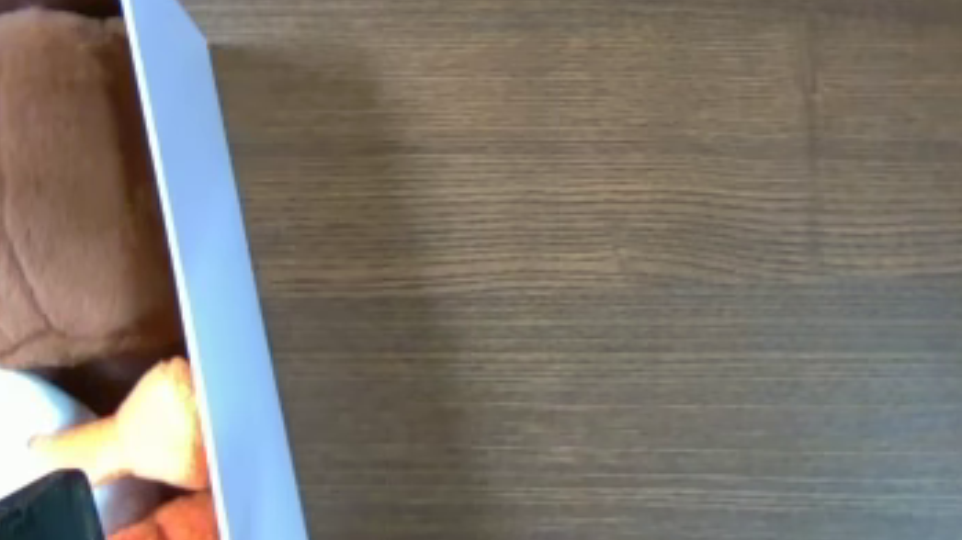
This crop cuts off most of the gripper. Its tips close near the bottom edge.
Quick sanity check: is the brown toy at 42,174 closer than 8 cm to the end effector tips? no
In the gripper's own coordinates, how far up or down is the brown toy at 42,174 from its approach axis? down: 2.2 cm
